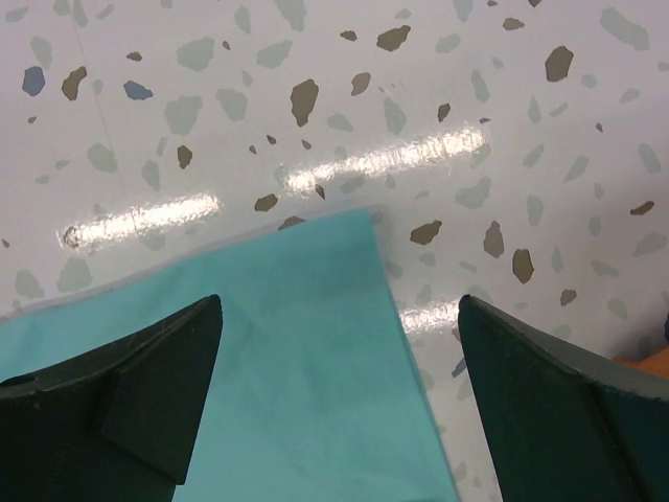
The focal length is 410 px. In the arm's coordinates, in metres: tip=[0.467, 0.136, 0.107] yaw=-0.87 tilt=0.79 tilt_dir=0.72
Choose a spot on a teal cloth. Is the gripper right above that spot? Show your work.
Teal cloth: at (317, 417)
Spot straight below the gripper: (343, 274)
Gap right in the image ≈ -0.016 m
Gap up in the image ≈ -0.091 m
Image right, in the arm's axes = (cos(yaw), sin(yaw)) = (cos(-0.87), sin(-0.87)) = (0.645, -0.764)
Image up, in the arm's axes = (-sin(yaw), cos(yaw)) = (0.764, 0.645)
Move = gap right × image right + gap up × image up = -0.016 × (0.645, -0.764) + (-0.091) × (0.764, 0.645) = (-0.080, -0.046) m
Goal = tip + move = (0.467, 0.136) + (-0.080, -0.046) = (0.387, 0.090) m
Length of the move = √((-0.080)² + (-0.046)²) = 0.092 m
Lined up (within 0.02 m)? 0.092 ≥ 0.02, so no
